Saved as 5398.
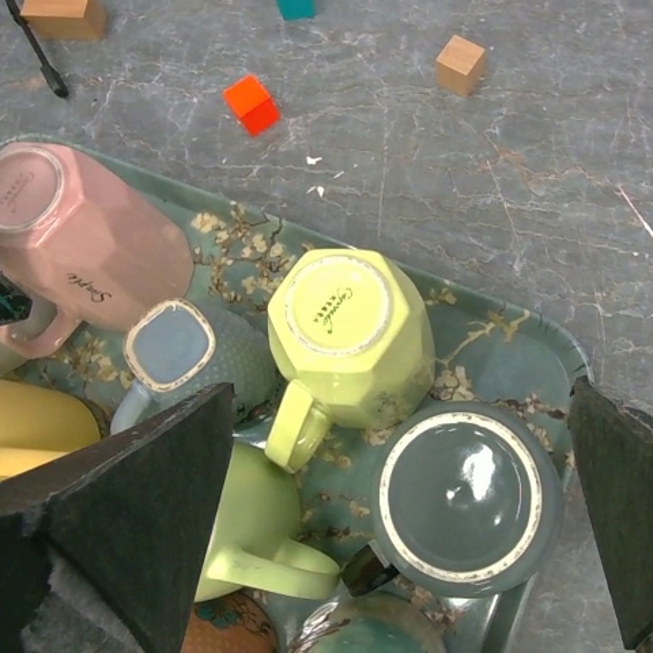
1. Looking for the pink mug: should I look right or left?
left
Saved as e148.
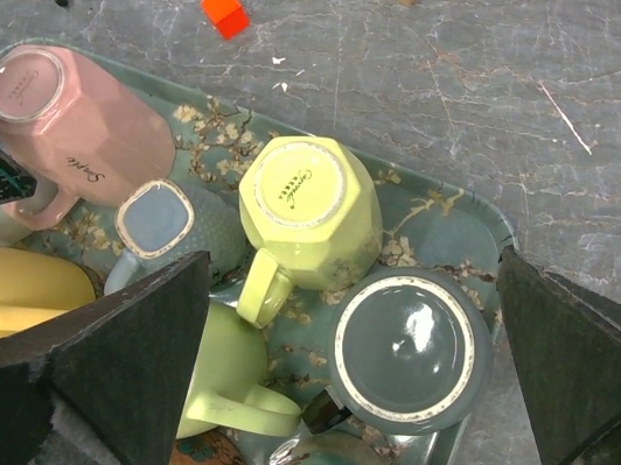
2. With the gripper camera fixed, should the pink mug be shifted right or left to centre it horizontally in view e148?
right
